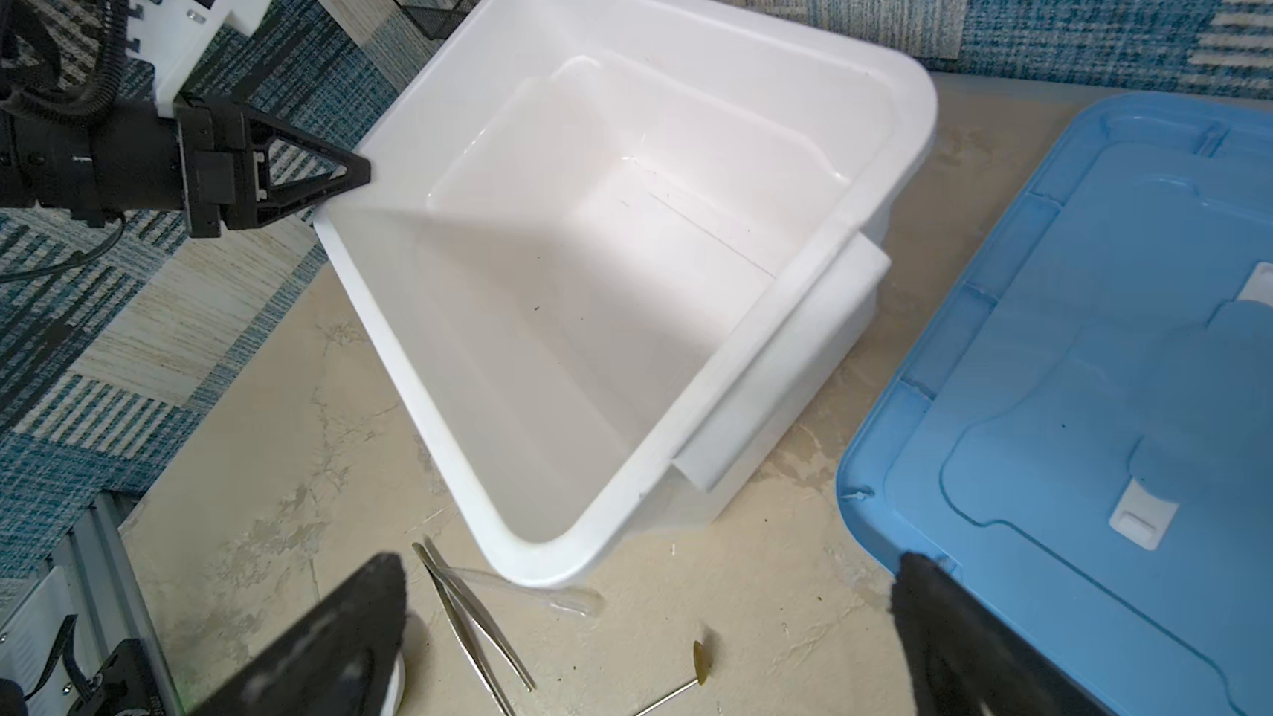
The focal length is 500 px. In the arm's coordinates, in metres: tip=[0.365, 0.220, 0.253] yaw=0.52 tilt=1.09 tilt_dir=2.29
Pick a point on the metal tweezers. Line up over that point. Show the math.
Metal tweezers: pixel (466, 614)
Going straight down, the gripper lands at: (797, 632)
Error right in the image ≈ -0.227 m
Error up in the image ≈ 0.015 m
Image right, in the arm's axes = (cos(yaw), sin(yaw)) = (cos(0.52), sin(0.52)) = (0.868, 0.497)
Image up, in the arm's axes = (-sin(yaw), cos(yaw)) = (-0.497, 0.868)
Move = error right * image right + error up * image up = -0.227 * (0.868, 0.497) + 0.015 * (-0.497, 0.868) = (-0.204, -0.100) m
New position = tip + move = (0.365, 0.220) + (-0.204, -0.100) = (0.161, 0.120) m
Distance to move = sqrt((-0.204)^2 + (-0.100)^2) = 0.227 m
Lined up to begin with (within 0.02 m)? 0.227 >= 0.02, so no
